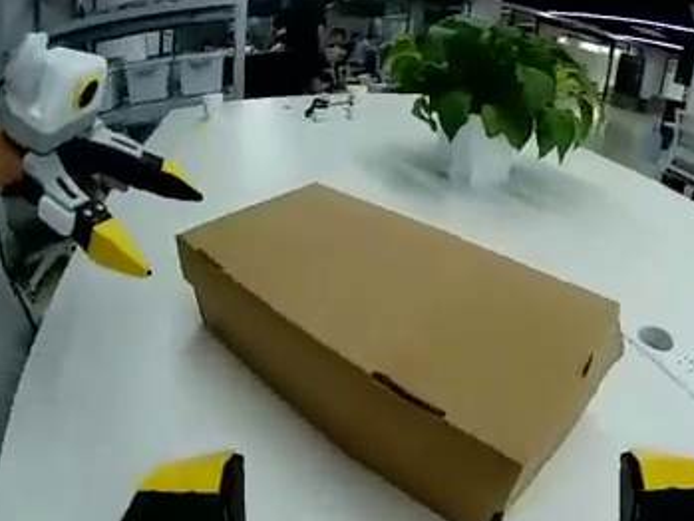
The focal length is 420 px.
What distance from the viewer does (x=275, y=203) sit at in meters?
0.373

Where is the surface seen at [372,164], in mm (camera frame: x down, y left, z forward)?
(-187, -47, 797)

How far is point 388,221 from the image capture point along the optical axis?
1.105 ft

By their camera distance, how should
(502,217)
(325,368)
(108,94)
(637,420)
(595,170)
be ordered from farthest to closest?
(108,94)
(595,170)
(502,217)
(637,420)
(325,368)

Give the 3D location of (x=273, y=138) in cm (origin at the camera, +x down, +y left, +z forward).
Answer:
(-29.7, 18.8, 99.1)

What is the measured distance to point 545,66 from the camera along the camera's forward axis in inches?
21.31

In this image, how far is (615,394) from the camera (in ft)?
0.890

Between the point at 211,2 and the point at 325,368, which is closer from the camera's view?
the point at 325,368

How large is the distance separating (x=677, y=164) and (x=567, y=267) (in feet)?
10.004

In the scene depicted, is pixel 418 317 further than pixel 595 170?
No

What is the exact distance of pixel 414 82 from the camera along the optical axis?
643 millimetres

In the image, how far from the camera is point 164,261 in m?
0.471

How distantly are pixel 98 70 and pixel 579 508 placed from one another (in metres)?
0.448

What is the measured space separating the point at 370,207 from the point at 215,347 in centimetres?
17.9

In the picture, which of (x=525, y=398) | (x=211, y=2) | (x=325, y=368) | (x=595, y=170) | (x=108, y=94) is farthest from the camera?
(x=108, y=94)

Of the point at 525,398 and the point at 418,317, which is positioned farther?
the point at 418,317

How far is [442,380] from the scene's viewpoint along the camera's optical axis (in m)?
0.184

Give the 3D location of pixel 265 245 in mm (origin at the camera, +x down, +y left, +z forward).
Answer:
(-11, 60, 304)

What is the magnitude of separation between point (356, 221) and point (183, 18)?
284.5cm

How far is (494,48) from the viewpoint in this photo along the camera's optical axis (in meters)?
0.542

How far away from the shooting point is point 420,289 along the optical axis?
0.823 ft

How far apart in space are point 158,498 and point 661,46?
6.554 m

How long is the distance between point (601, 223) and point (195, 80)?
225.8cm
